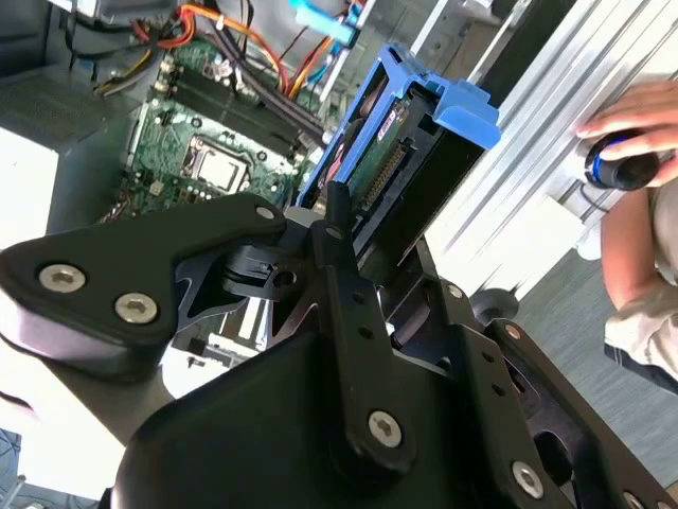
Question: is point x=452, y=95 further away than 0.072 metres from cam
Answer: yes

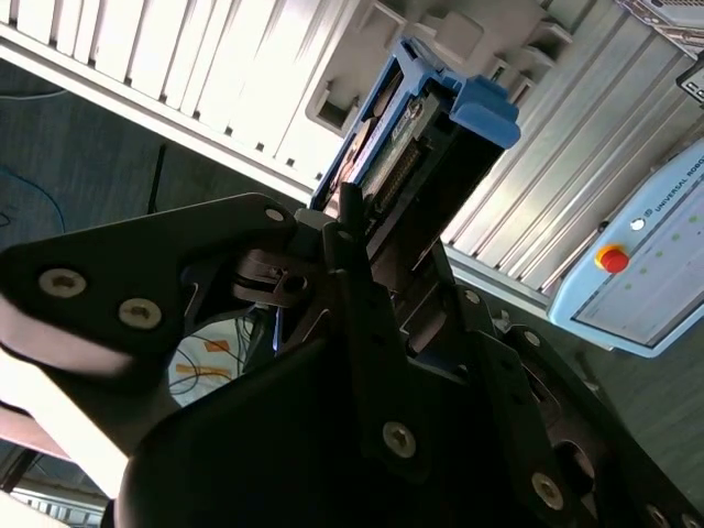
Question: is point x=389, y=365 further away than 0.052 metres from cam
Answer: yes

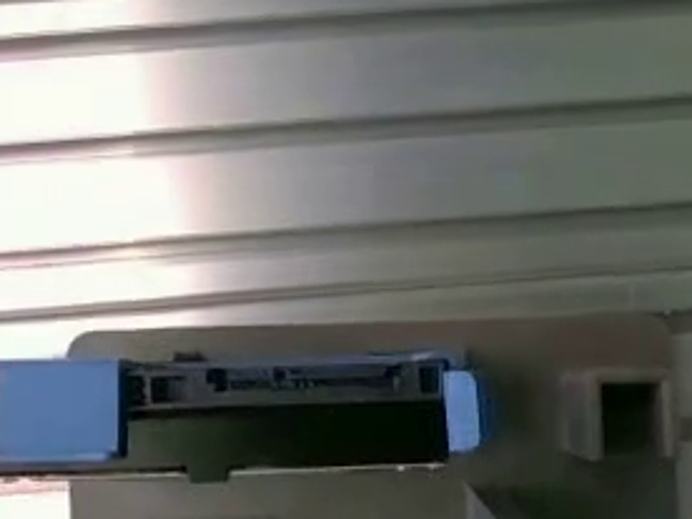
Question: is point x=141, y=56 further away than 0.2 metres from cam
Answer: yes

